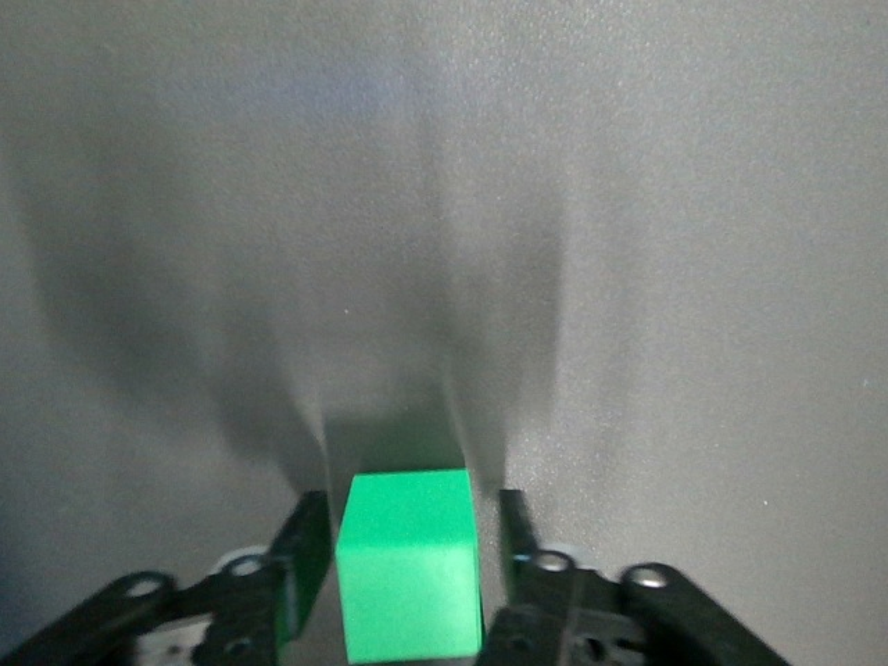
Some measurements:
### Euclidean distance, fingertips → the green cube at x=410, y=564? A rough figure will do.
3 centimeters

